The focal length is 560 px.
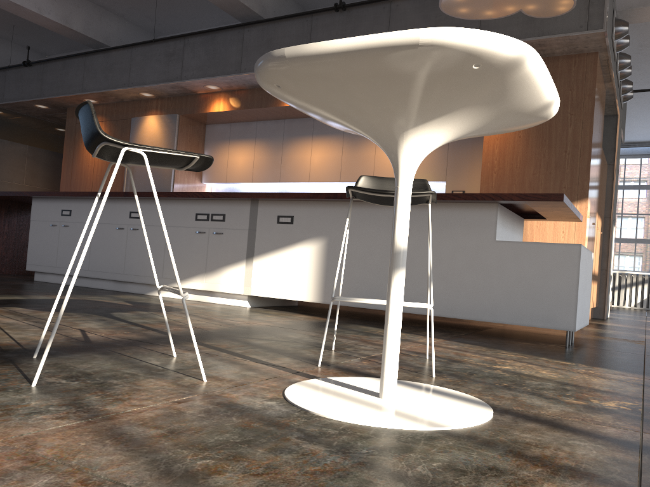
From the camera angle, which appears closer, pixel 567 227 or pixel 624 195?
pixel 567 227

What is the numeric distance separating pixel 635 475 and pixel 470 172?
5.70 metres

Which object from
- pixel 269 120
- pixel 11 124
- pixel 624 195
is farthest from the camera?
pixel 624 195

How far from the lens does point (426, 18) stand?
5874 millimetres

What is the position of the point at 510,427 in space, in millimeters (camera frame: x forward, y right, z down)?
(1486, 426, 455)

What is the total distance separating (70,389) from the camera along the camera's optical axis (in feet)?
5.02

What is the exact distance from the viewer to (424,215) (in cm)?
404

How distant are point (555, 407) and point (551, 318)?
1.92 meters

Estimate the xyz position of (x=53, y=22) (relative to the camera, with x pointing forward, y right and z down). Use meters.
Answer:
(7.73, -4.07, -3.21)

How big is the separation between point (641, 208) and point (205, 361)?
13.8 m

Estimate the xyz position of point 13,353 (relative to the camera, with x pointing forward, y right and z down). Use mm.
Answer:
(1972, -1176, 343)

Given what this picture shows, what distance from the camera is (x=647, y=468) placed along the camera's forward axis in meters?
1.23

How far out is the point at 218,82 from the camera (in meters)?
7.38

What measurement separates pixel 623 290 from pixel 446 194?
442 inches

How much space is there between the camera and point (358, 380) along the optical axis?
1.94 meters

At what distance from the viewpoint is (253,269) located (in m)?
4.72

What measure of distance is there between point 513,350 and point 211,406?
2169 mm

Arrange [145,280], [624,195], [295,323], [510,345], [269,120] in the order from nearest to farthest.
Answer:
[510,345] → [295,323] → [145,280] → [269,120] → [624,195]

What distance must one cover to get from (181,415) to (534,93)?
1235 millimetres

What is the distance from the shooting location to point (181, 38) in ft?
24.7

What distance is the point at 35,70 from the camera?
9011mm

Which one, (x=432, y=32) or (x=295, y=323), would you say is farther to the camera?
(x=295, y=323)

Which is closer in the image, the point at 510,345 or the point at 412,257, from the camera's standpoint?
the point at 510,345
